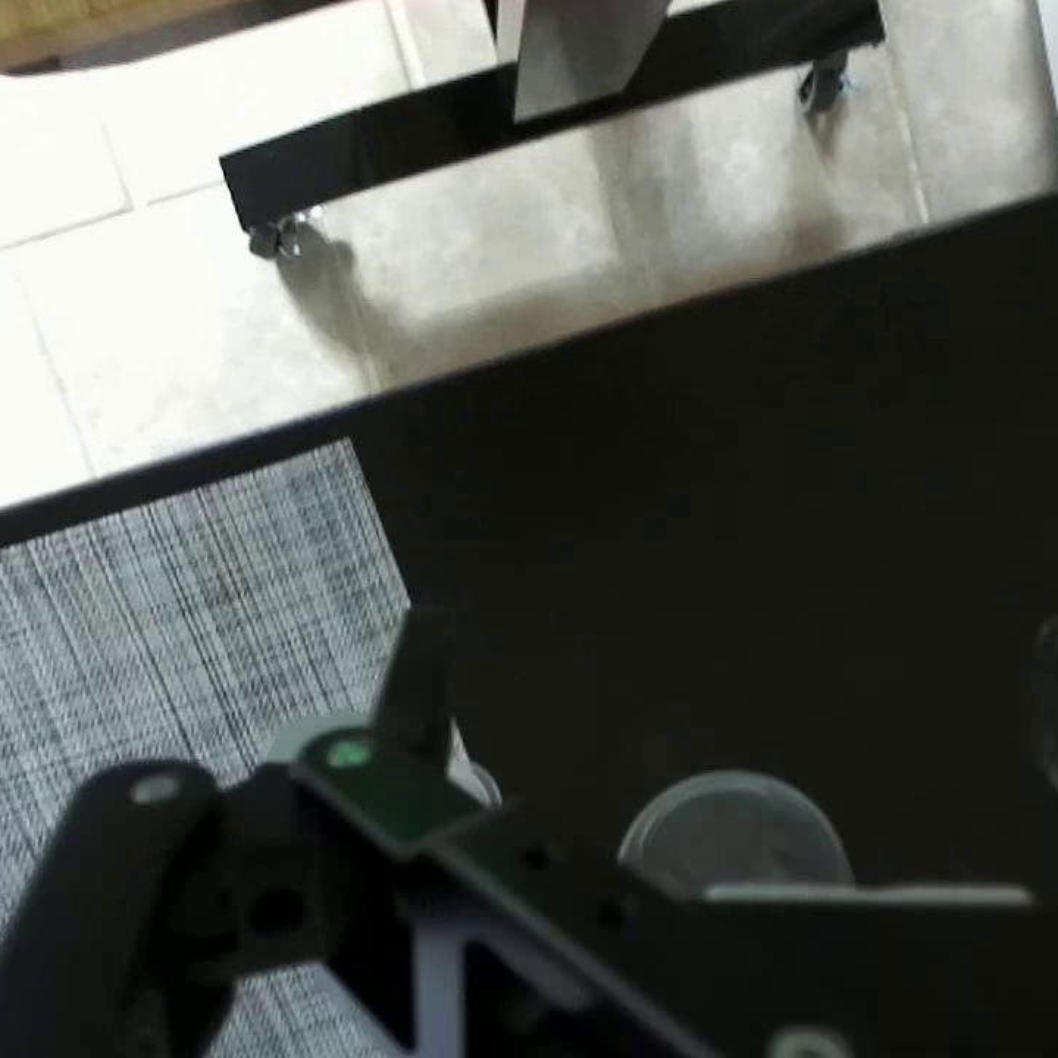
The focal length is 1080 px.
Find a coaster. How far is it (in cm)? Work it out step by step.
Location: (738, 829)
Edge pixels: (622, 839), (832, 824)
Size in the image = √((832 − 622)² + (839 − 824)²) = 211 px
True size ≈ 8.2 cm
Distance from the camera = focal length × true size / size in the image = 1080 × 8.2 / 211 = 42.0 cm
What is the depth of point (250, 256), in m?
1.109
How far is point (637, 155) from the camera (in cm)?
109.3
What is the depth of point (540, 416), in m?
0.415
